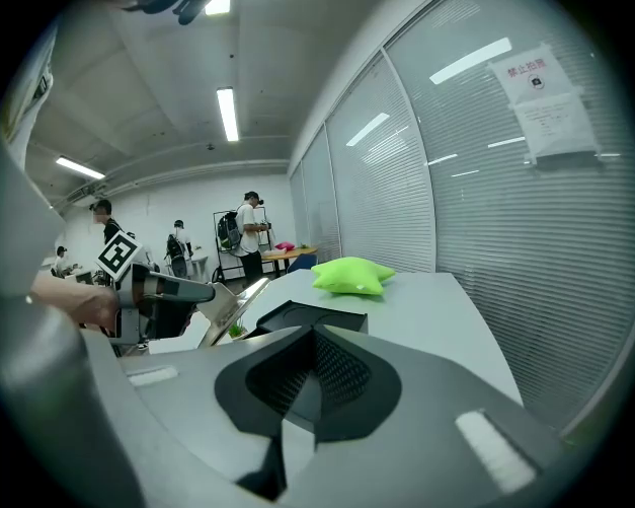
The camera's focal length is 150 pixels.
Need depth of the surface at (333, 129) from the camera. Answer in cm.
139.5 centimeters
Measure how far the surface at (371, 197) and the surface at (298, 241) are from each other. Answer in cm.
257.8 centimeters
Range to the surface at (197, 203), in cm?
298.1 centimeters
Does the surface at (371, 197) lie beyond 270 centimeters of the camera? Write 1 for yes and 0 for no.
0
